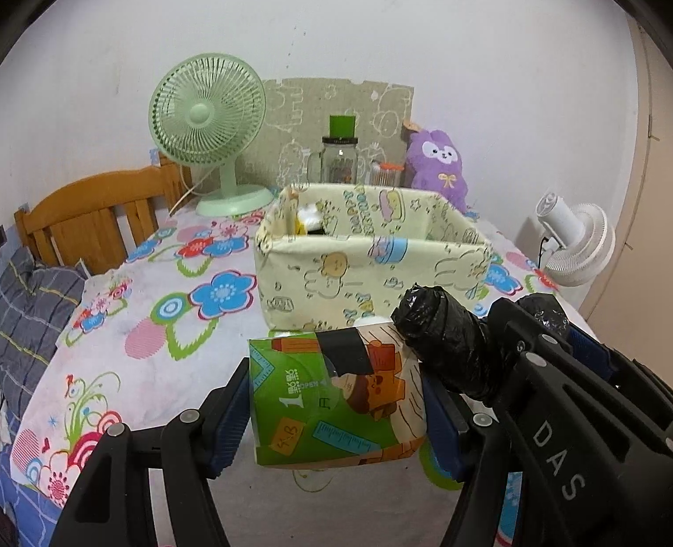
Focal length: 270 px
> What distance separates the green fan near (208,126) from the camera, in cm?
36.5
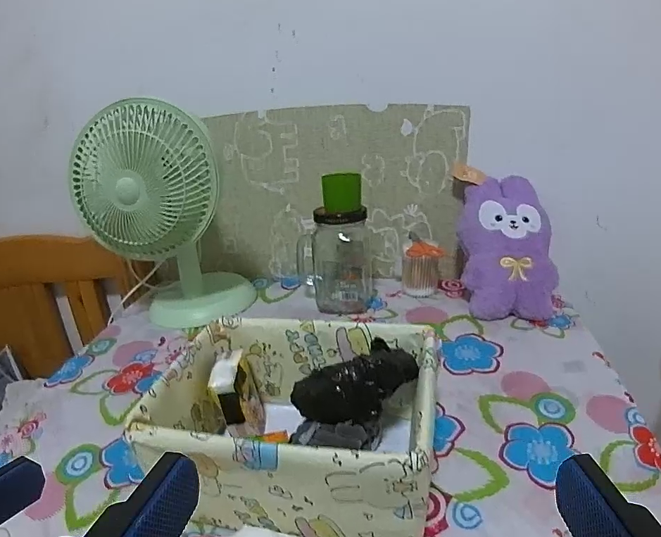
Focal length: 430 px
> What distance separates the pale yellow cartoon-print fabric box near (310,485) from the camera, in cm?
22.4
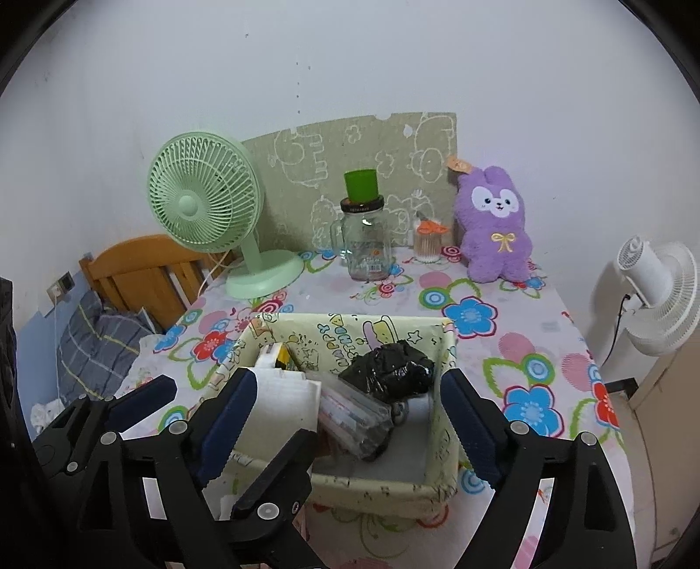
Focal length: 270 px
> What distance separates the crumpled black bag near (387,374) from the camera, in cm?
21.9
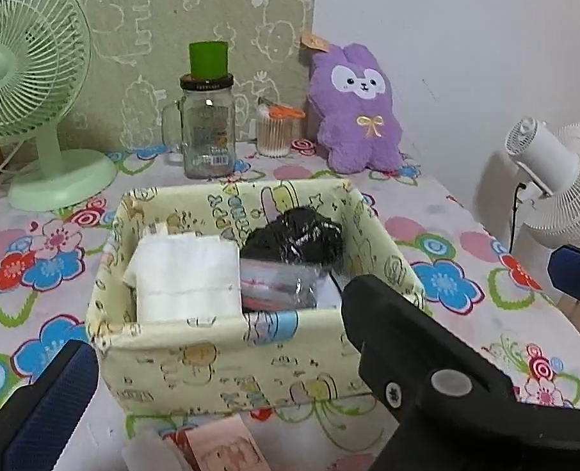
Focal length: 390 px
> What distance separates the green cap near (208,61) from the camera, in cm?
46.0
